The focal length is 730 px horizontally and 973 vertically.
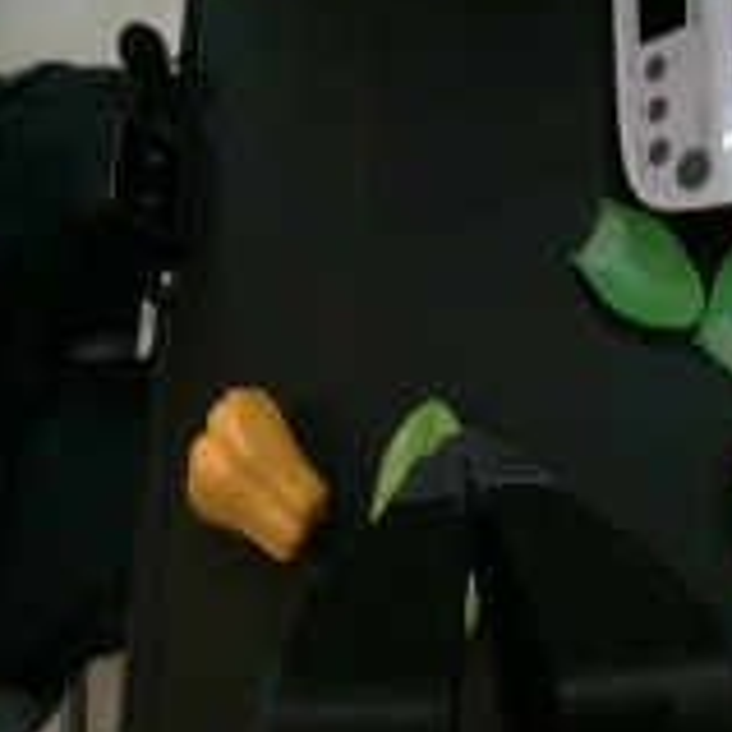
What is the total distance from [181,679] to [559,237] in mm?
238

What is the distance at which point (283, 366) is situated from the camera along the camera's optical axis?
37.2 centimetres

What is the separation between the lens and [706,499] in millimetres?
274

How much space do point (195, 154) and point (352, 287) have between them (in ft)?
0.416

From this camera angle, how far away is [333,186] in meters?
0.387

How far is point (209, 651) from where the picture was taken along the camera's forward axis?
13.83 inches

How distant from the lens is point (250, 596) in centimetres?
35.0

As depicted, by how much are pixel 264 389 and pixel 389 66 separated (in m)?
0.145

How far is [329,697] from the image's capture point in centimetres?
7.2

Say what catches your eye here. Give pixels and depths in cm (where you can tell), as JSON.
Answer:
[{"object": "yellow-orange pepper", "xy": [255, 467], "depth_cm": 32.6}, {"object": "starfruit", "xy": [412, 458]}]

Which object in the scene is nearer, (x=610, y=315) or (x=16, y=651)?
(x=610, y=315)

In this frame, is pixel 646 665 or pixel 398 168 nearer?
pixel 646 665

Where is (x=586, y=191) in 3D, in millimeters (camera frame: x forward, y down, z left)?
(326, -61, -102)

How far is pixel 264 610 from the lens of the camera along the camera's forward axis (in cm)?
34.5

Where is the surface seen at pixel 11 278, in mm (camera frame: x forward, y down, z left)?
(572, -50, 267)

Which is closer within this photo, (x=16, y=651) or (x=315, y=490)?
(x=315, y=490)

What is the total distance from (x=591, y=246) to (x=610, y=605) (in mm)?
252

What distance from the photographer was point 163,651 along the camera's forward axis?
0.361 m
